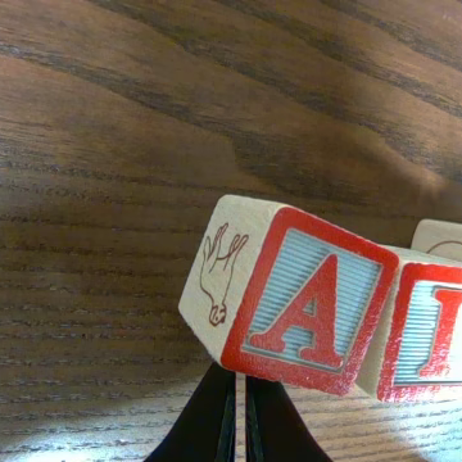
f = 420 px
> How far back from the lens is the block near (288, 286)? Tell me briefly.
From the viewpoint of this photo, the block near (288, 286) is 7.2 cm away.
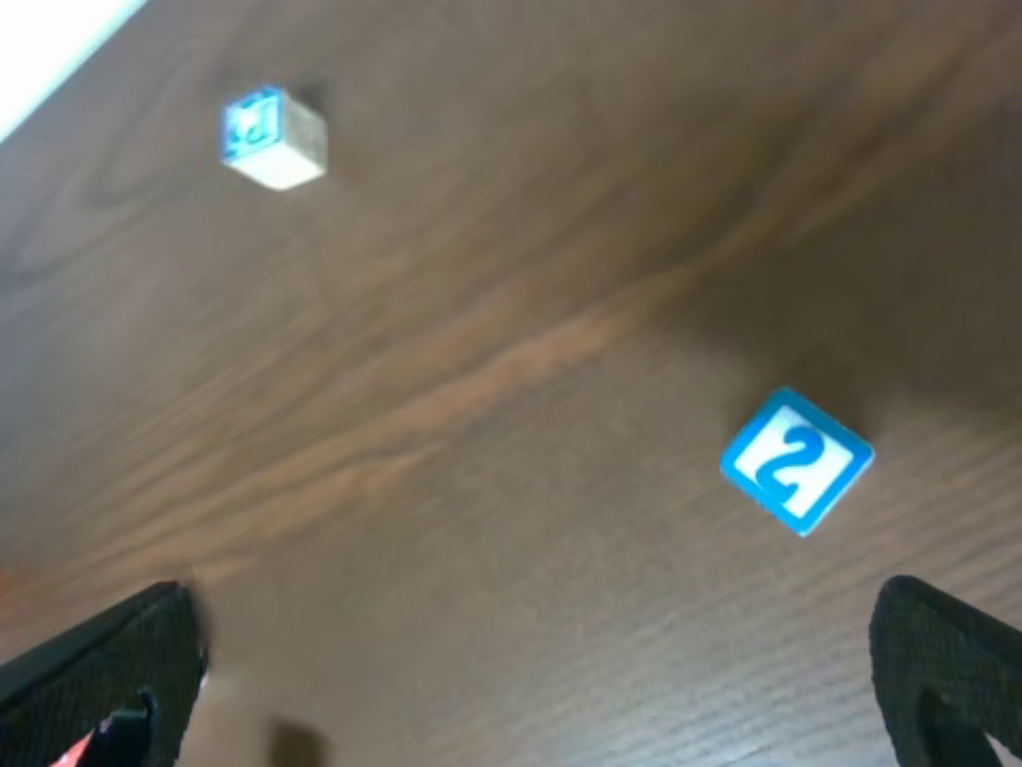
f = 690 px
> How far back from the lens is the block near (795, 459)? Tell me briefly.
From the viewpoint of this photo, the block near (795, 459) is 18.4 cm away.
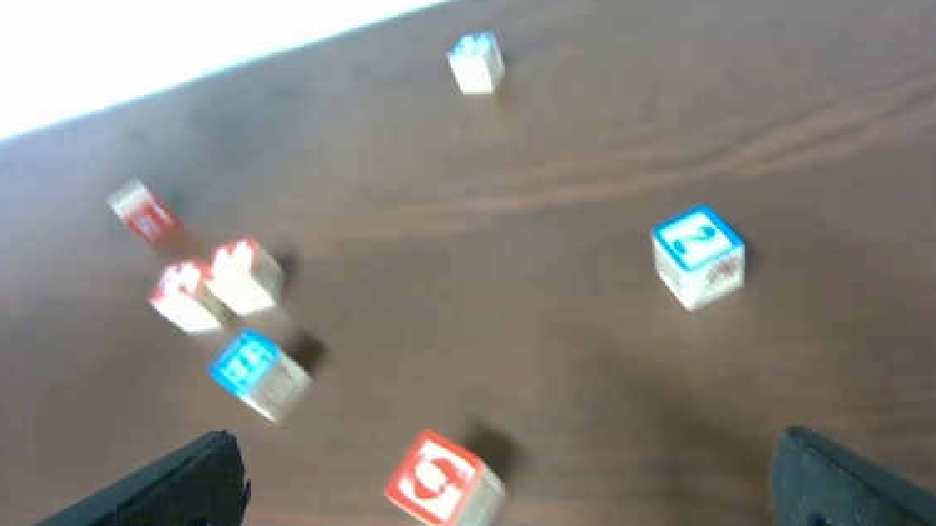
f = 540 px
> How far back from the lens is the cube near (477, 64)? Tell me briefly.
From the viewpoint of this photo, the cube near (477, 64) is 41.5 cm away.
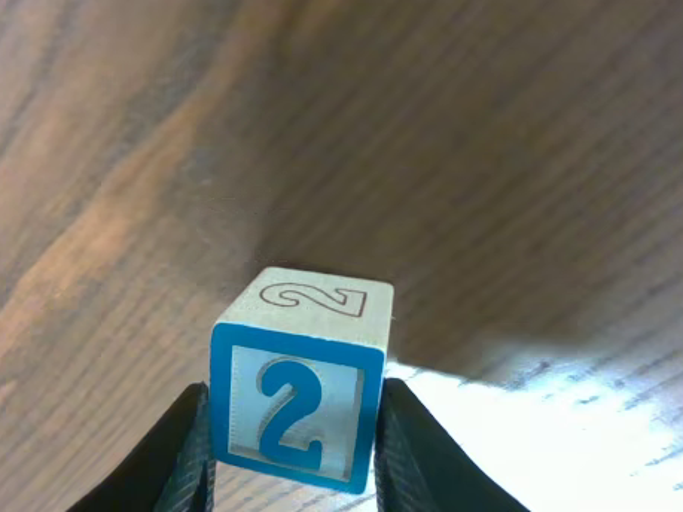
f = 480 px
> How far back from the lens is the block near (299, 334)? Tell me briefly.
From the viewpoint of this photo, the block near (299, 334) is 7.8 cm away.
